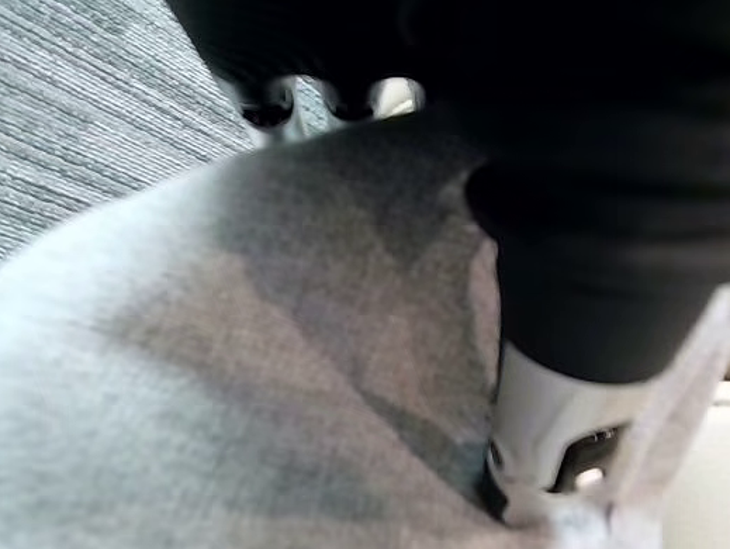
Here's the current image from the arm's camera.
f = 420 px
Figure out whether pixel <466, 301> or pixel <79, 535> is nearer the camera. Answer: Pixel <79, 535>
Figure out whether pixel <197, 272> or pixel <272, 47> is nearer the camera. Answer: Pixel <272, 47>
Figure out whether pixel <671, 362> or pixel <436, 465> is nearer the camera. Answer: Pixel <671, 362>
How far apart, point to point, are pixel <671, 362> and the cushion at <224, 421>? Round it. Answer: 3 inches
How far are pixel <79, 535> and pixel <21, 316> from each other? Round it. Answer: 2 inches
